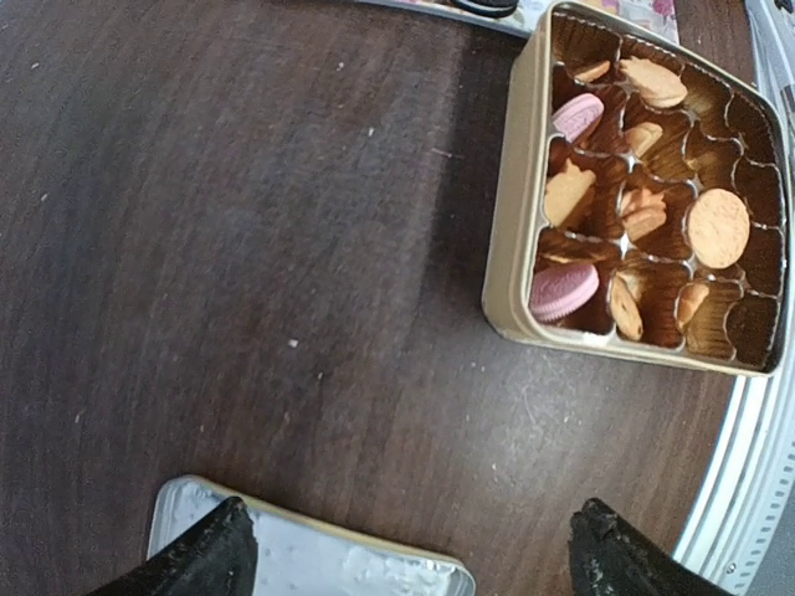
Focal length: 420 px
Before grasping, the arm should get the round tan cookie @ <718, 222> into the image centre. Should the camera yaw left or right?
Right.
From the viewpoint of someone looking out from the camera, is the round tan cookie on their right or left?
Right.
Would the gold tin @ <722, 135> be left of centre in a horizontally flipped copy of this image?
Yes.
